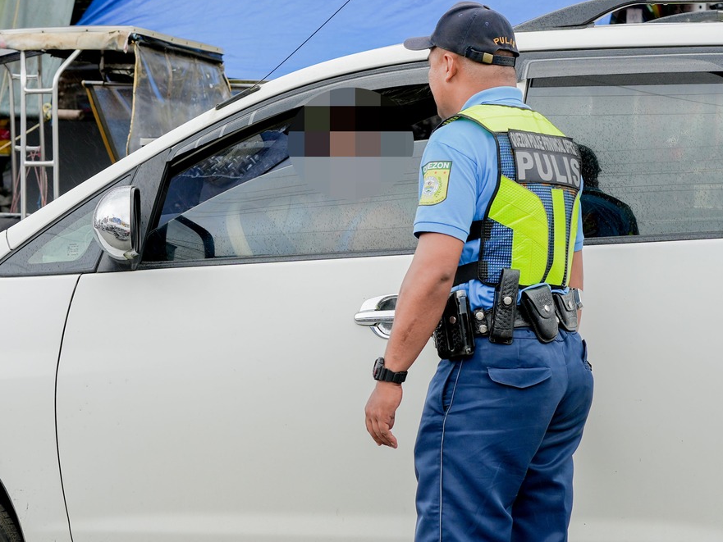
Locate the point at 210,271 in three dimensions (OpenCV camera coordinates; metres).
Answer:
(-0.43, 0.00, 4.58)

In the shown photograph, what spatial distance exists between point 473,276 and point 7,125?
276 inches

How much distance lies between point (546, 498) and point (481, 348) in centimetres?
44

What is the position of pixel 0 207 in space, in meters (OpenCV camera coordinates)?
(-2.21, -0.39, 9.86)

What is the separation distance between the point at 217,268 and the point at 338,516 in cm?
77

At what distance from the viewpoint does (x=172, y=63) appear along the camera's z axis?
8818mm

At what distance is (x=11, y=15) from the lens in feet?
35.2

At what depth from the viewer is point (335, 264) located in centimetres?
448

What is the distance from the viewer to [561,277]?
3994 mm

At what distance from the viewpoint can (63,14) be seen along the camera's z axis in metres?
10.6

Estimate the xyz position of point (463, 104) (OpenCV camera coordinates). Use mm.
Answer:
(252, -414, 4042)

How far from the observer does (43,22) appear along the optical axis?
10644 millimetres

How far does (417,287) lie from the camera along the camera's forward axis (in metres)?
3.79

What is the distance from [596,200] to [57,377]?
1.60 metres

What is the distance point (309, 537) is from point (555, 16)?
5.50ft

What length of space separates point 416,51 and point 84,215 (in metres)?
1.09

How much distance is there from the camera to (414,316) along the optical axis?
380cm

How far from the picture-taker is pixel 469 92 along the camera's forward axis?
4034 mm
